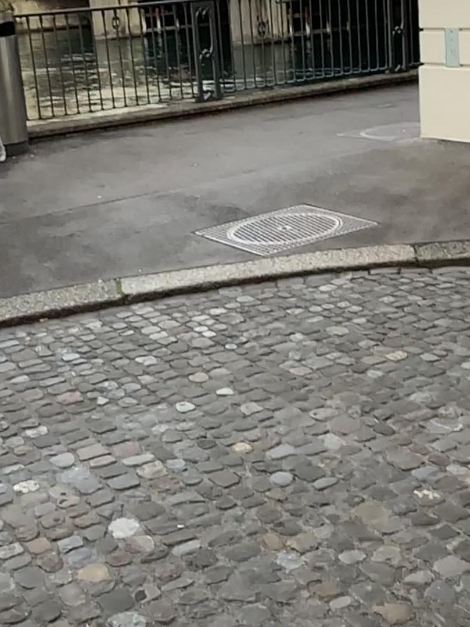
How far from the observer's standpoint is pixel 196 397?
4.44 metres

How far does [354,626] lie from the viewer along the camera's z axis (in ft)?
9.10

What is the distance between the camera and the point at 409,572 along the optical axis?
298 centimetres

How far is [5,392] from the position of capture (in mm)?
4789

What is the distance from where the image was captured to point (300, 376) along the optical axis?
4.50 metres

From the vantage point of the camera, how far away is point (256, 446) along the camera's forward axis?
391cm
